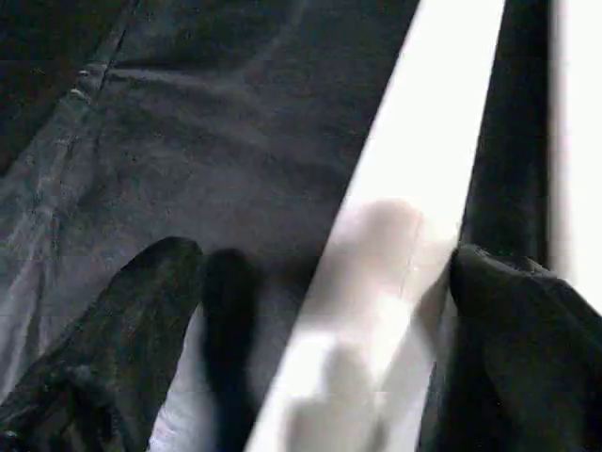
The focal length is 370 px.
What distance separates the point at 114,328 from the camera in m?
0.061

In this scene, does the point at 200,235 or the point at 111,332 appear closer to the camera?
the point at 111,332

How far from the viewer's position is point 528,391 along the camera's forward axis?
2.88 inches

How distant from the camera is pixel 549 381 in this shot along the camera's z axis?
6.8 cm

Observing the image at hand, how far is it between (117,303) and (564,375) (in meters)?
0.081

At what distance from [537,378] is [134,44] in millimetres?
189

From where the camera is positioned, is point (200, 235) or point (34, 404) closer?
point (34, 404)

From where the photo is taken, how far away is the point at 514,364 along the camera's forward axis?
0.253 feet

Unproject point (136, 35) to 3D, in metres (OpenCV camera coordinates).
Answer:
(-0.075, -0.087, 0.166)

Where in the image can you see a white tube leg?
(415, 197)

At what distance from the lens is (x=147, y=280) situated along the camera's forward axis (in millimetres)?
74

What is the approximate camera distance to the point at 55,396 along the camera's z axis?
0.050 meters

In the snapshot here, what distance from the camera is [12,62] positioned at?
15.9 cm

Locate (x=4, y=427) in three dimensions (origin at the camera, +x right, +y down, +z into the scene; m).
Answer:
(-0.037, 0.025, 0.045)

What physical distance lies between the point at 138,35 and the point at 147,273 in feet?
0.456

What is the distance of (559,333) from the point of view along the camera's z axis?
0.066m
